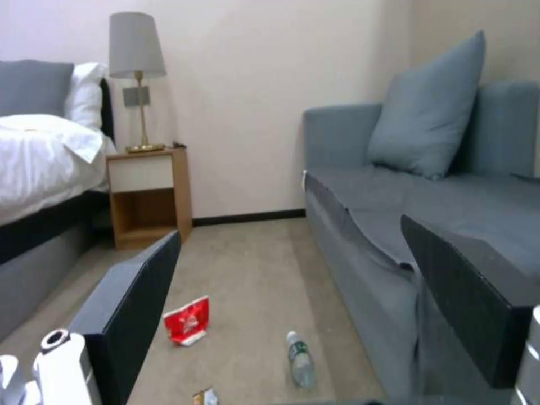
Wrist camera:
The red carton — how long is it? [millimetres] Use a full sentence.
The longest visible dimension of the red carton is 140 mm.
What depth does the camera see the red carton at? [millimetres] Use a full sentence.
The distance from the camera to the red carton is 895 mm.
